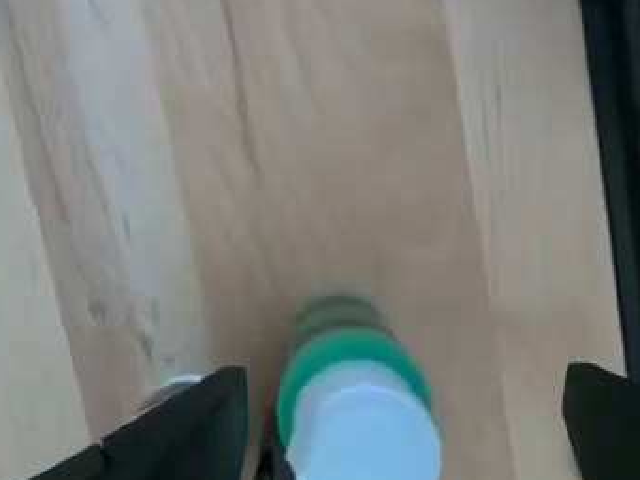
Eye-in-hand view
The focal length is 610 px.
The spot at pixel column 134, row 202 nearer to the lens than the spot at pixel column 637, row 447? Reply YES or NO.
NO

What depth would a depth sensor at the camera report for the spot at pixel column 373, row 134?
200 mm

Could you estimate how far the spot at pixel column 104, row 290 is from the camera?
201 mm

how far away is the spot at pixel column 134, row 202 from the spot at pixel column 509, row 6
136 mm

